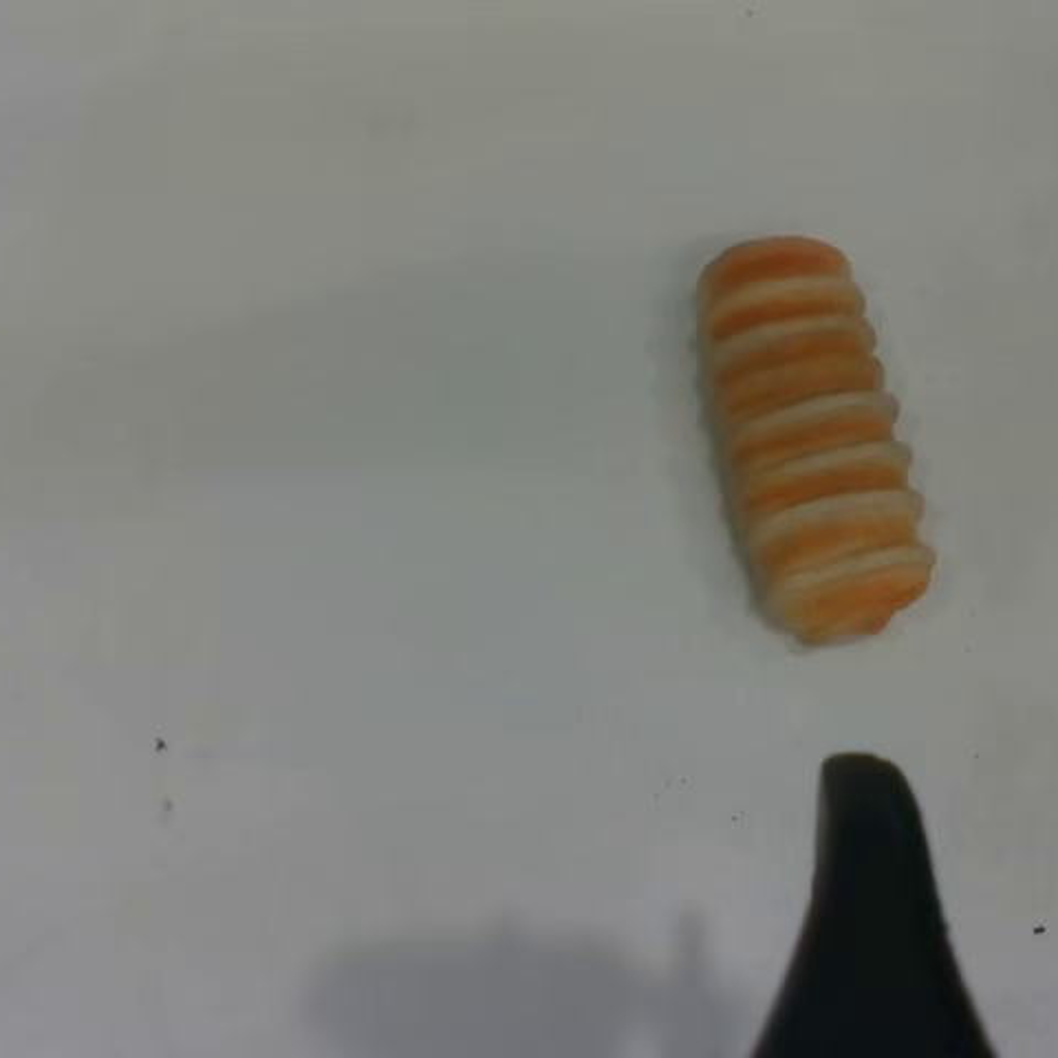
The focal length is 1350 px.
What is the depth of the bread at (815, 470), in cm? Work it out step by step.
Physical size ≈ 14.8 cm
Edge pixels: (762, 238), (853, 636)
Size in the image = √((853 − 762)² + (636 − 238)²) = 408 px
Distance = focal length × physical size / size in the image = 1350 × 14.8 / 408 = 49.0 cm
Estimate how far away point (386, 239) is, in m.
0.511
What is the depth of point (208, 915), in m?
0.434
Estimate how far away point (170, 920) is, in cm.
43.2
